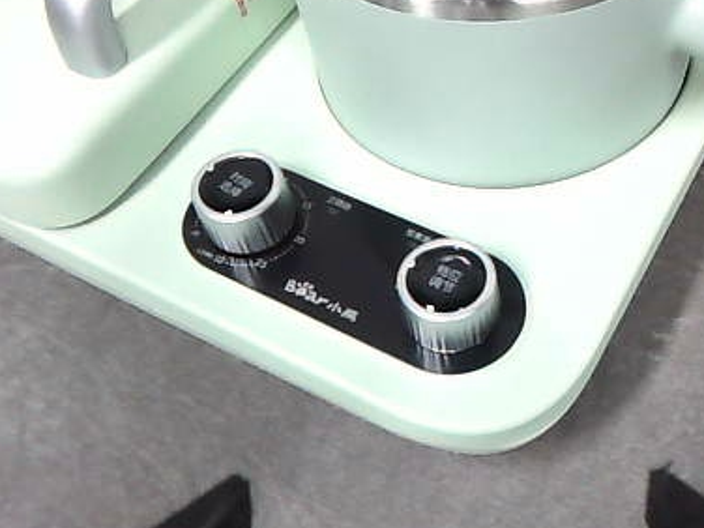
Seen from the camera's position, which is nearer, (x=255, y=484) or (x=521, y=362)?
(x=521, y=362)

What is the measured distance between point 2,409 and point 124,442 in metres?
0.055

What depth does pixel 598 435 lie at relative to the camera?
1.022ft

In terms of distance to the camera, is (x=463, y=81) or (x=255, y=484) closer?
(x=463, y=81)

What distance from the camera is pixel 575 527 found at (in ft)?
0.964

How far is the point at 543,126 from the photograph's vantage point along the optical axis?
28.6 centimetres

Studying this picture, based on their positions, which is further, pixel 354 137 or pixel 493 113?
pixel 354 137

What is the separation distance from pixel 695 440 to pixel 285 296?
6.34 inches

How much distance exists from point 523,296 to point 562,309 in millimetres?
14

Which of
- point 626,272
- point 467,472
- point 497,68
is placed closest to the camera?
point 497,68

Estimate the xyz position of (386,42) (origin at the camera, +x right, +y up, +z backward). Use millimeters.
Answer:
(11, 70, -271)

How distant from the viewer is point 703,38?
26.8 centimetres

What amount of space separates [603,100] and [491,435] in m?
0.120

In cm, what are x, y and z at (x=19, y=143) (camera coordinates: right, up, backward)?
(-11.7, 4.2, -31.8)

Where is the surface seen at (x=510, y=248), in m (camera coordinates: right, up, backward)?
(0.057, 0.006, -0.299)

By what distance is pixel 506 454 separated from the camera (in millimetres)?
313

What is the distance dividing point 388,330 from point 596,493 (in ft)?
0.326

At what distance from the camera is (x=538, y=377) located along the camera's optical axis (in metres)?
0.269

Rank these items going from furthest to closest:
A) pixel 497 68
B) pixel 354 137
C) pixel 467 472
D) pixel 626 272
pixel 354 137 → pixel 467 472 → pixel 626 272 → pixel 497 68

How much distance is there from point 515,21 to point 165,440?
207mm

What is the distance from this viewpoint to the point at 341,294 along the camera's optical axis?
29.7 centimetres

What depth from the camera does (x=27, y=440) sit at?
0.349m

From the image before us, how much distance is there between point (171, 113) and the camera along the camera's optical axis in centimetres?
34.1
